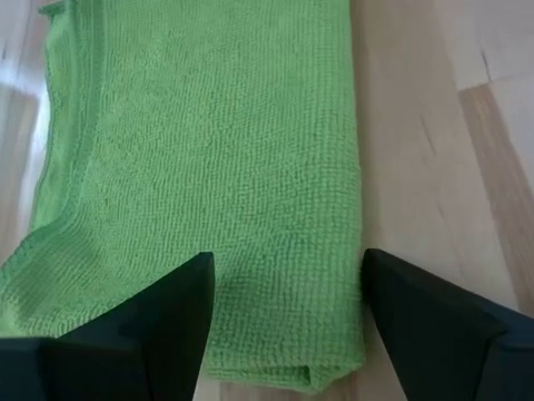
From the end effector fingertips to the green towel @ <203, 156> it is 57mm.
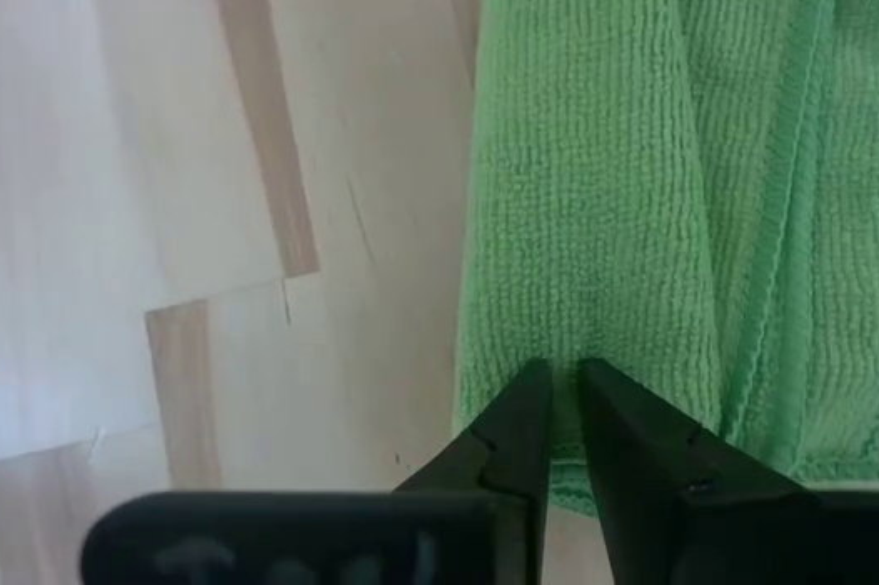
From the end effector fingertips to the green towel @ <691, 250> it is 35mm.
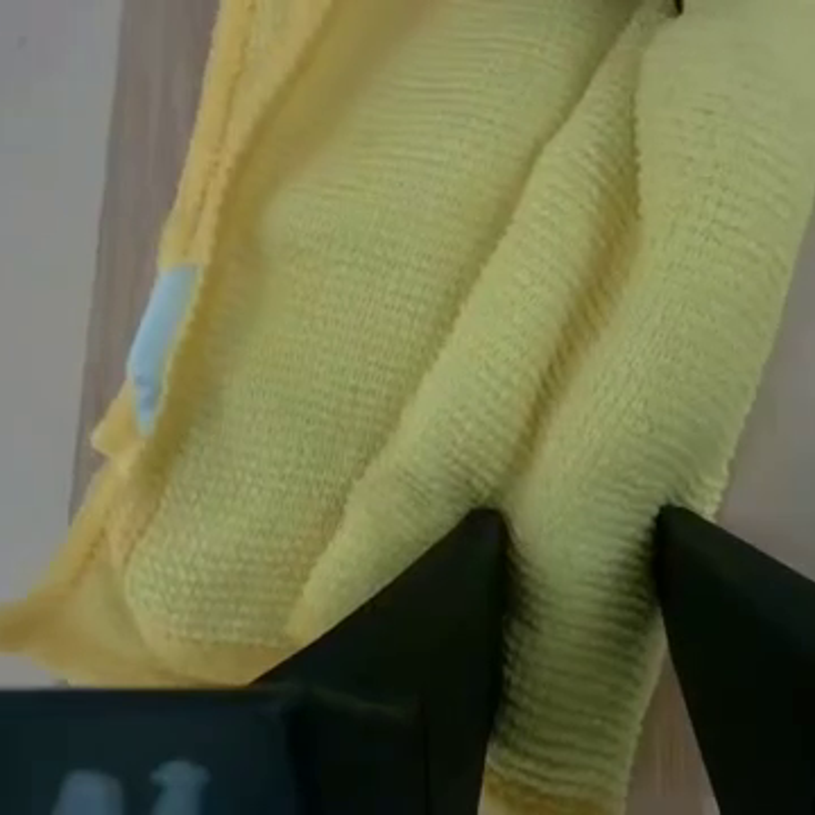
From the end effector fingertips to the yellow towel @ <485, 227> it is 51mm.
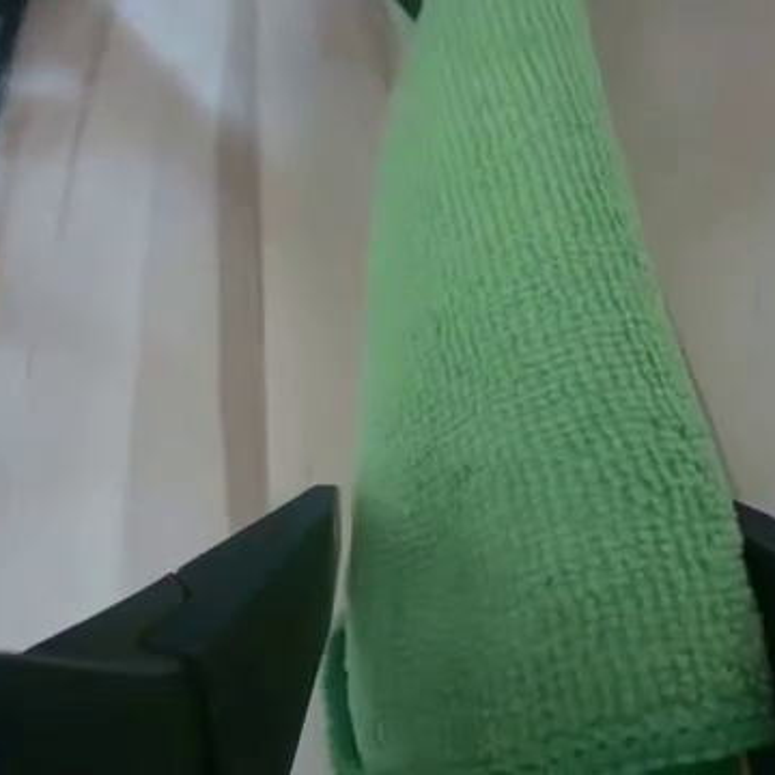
From the end effector fingertips to the green towel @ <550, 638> it is 29mm.
